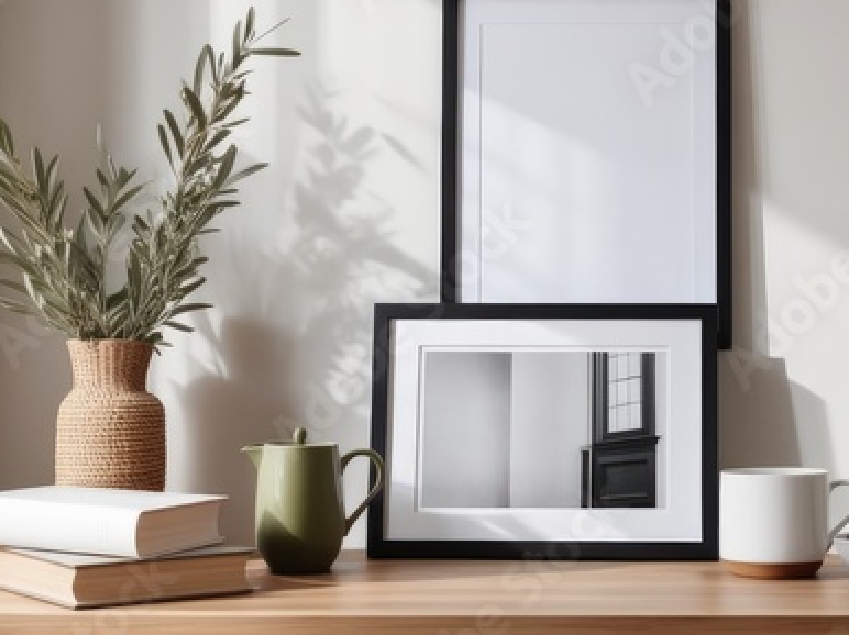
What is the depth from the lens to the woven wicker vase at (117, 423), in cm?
193.8
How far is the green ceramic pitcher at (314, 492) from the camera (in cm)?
181.5
